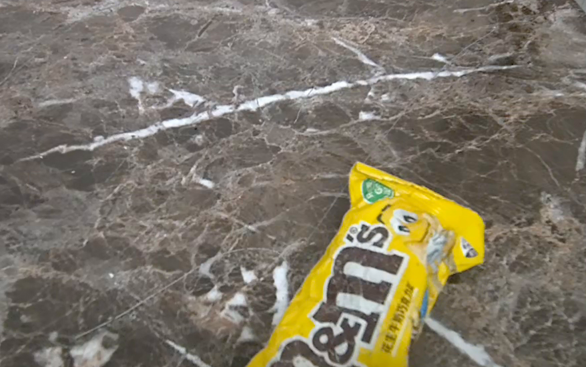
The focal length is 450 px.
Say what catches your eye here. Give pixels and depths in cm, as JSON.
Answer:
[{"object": "yellow candy bag", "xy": [348, 353], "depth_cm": 14.6}]

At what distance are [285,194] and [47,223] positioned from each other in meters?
0.105

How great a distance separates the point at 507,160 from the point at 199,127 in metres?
0.157

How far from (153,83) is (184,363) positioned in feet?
0.476

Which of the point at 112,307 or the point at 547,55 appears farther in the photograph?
the point at 547,55

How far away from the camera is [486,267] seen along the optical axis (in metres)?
0.199

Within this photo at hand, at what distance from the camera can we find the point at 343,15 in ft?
0.982

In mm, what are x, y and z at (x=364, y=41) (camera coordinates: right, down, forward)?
(42, -82, 286)

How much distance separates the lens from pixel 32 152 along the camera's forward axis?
204 mm

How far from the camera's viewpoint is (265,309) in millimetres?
174

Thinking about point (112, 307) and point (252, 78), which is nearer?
point (112, 307)

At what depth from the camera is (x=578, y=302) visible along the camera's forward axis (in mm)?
195

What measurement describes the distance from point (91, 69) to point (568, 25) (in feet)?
1.007

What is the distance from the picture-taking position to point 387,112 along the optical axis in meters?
0.249

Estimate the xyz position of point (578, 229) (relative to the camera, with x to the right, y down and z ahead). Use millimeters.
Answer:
(129, 20, 218)

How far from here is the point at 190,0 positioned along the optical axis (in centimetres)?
29.2

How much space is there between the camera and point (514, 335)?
18.2 centimetres

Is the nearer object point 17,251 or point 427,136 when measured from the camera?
point 17,251
